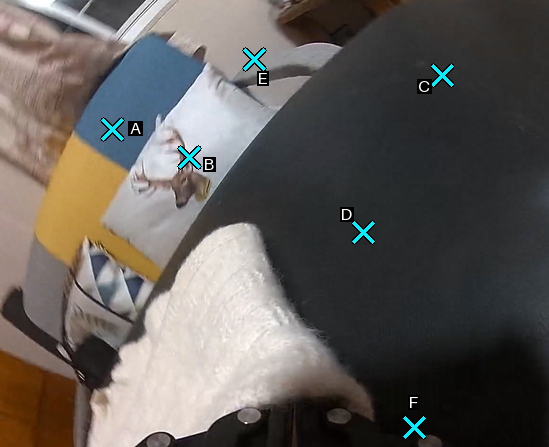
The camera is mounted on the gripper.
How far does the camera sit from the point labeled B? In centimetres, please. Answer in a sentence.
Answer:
The distance from the camera to the point labeled B is 66.9 centimetres.
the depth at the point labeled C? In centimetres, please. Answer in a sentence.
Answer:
In camera coordinates, the point labeled C has a depth of 13.9 centimetres.
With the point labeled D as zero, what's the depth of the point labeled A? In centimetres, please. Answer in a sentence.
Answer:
Taking the point labeled D as the reference, the point labeled A is farther away by 60.4 centimetres.
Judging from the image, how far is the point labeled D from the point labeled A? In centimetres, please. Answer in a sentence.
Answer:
The segment joining the point labeled D and the point labeled A has a length of 85.0 centimetres.
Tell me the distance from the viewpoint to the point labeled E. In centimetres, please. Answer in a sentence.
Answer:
The depth at the point labeled E is 101.9 centimetres.
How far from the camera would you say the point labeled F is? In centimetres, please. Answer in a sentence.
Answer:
The point labeled F lies at roughly 6.8 centimetres from the camera.
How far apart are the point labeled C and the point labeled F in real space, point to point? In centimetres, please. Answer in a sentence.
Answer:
The actual distance between the point labeled C and the point labeled F is close to 18.3 centimetres.
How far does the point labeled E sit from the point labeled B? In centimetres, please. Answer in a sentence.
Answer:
In the real scene, the point labeled B and the point labeled E are separated by 61.7 centimetres, point to point.
